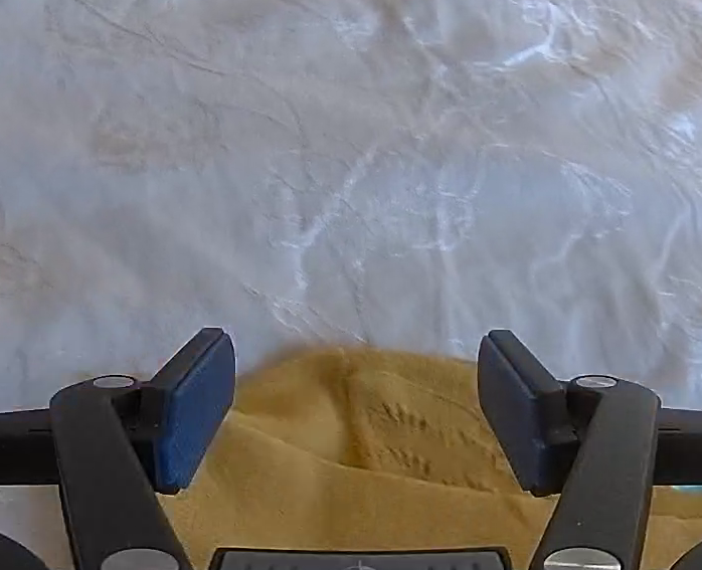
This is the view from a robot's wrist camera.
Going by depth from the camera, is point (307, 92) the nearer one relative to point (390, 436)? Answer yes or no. no
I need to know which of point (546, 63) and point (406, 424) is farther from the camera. Point (546, 63).
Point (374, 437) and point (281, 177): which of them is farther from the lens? Point (281, 177), I'd say.
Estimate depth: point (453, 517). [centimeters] 22.4 centimeters or so.
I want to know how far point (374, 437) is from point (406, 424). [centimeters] Around 1.3 centimeters.
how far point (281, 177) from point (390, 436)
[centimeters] It comes to 11.0 centimeters.
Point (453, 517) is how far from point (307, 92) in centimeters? Best guess: 19.6 centimeters.
